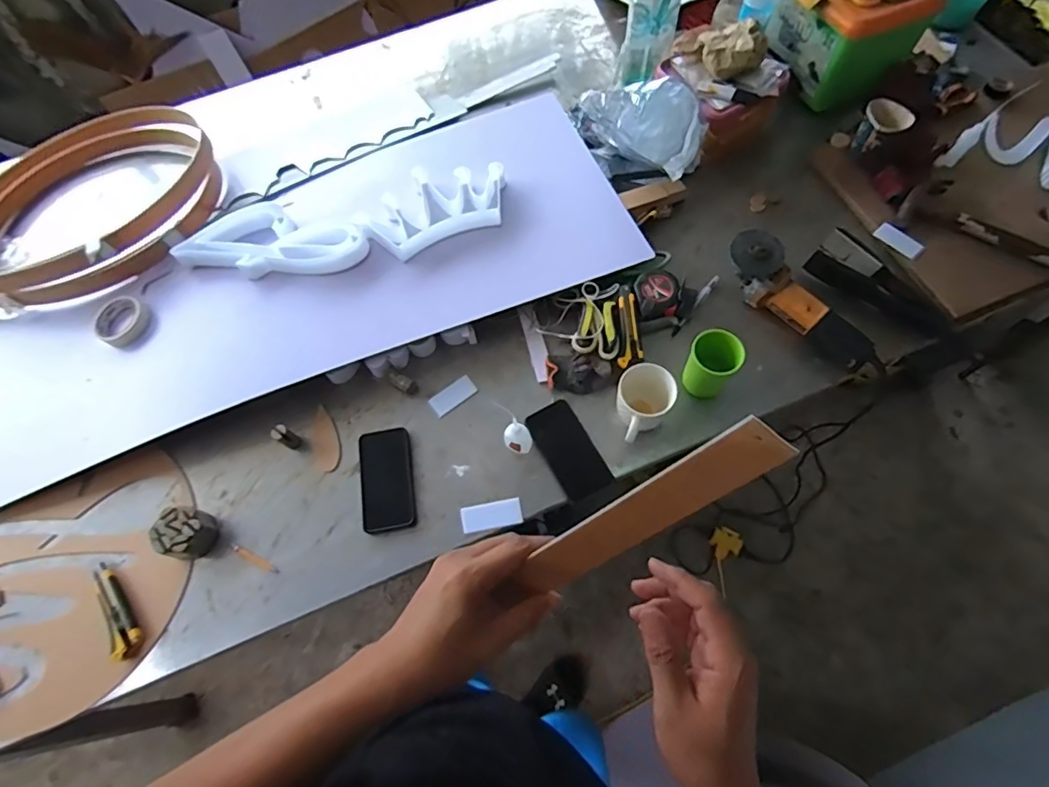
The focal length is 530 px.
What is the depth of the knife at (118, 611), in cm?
78.7
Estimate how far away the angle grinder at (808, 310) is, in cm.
88.6
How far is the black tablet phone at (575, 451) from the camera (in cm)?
86.2
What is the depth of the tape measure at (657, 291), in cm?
94.3
